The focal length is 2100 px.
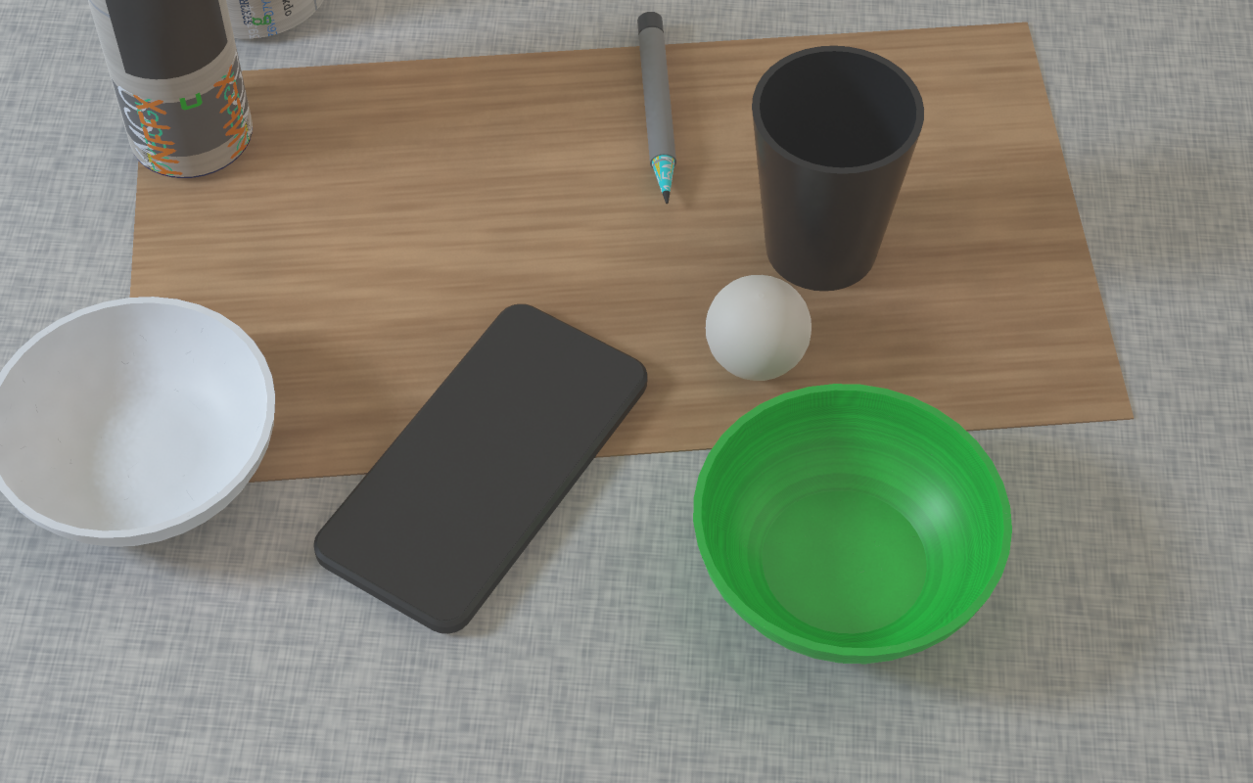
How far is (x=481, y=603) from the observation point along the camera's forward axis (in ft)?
2.557

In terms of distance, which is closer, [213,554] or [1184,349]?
[213,554]

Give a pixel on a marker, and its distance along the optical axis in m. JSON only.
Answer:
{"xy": [657, 99], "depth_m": 0.913}

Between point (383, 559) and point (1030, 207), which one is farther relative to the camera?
point (1030, 207)

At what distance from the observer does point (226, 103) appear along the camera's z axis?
0.876 metres

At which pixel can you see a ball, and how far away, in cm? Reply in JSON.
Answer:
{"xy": [758, 327], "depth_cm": 81.0}

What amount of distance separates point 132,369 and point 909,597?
31.7 centimetres

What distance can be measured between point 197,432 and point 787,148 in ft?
0.862

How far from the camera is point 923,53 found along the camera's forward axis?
944mm

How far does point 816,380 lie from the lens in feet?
2.762

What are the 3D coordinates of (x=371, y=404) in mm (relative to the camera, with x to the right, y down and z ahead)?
(-101, 5, 835)

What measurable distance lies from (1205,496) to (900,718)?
0.513 ft

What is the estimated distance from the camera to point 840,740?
0.753m

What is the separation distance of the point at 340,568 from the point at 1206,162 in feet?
1.353

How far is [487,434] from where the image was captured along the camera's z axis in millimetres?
817

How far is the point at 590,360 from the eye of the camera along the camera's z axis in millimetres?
837

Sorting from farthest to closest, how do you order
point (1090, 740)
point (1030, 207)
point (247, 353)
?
point (1030, 207) → point (247, 353) → point (1090, 740)

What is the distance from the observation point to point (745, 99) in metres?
0.928

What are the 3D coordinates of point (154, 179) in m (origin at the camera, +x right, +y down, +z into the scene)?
(-0.202, -0.091, 0.902)
